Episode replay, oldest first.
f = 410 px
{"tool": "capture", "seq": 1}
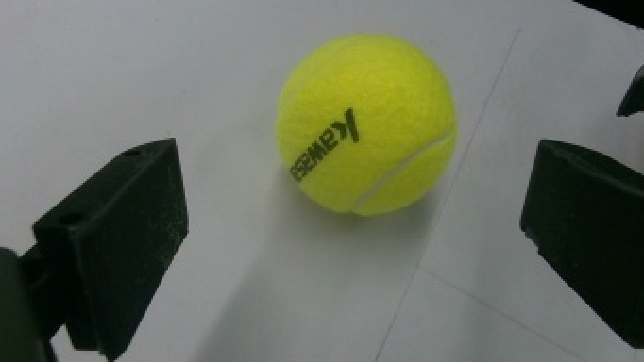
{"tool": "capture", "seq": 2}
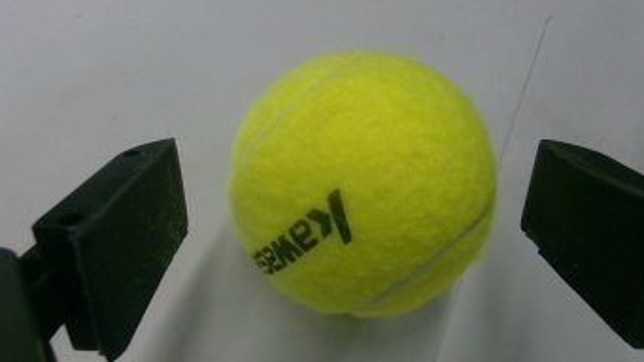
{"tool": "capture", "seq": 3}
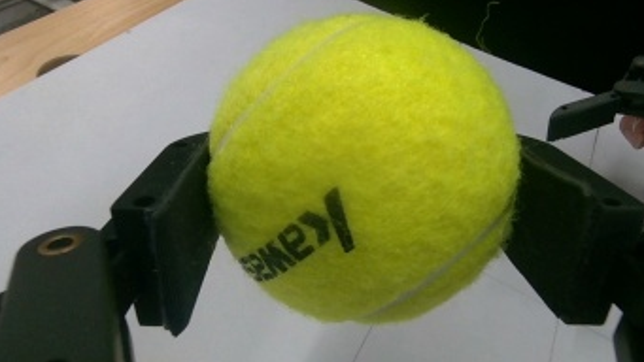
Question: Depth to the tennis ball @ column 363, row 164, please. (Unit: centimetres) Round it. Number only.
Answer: 8

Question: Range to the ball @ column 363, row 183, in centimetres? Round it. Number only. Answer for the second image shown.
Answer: 8

